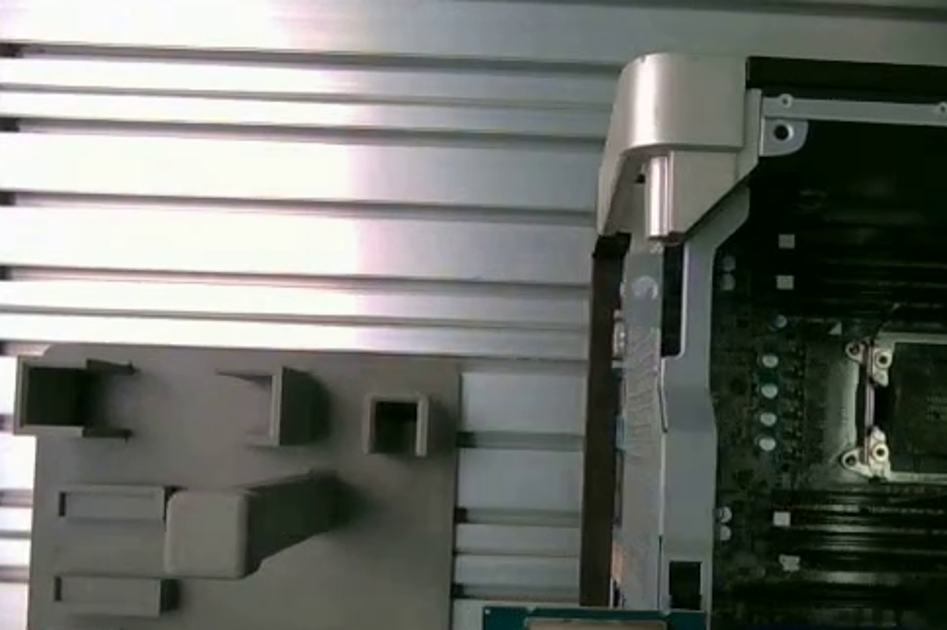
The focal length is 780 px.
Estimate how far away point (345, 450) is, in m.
0.402
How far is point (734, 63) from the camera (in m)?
0.240
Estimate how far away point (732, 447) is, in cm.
38.9
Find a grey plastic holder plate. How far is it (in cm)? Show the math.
Position in the image: (355, 597)
Opposite edges: (32, 544), (451, 561)
Apparent size = √((451 − 32)² + (561 − 544)²) = 419 px
Actual size ≈ 21.7 cm
Depth = focal length × actual size ÷ apparent size = 780 × 21.7 ÷ 419 = 40.4 cm
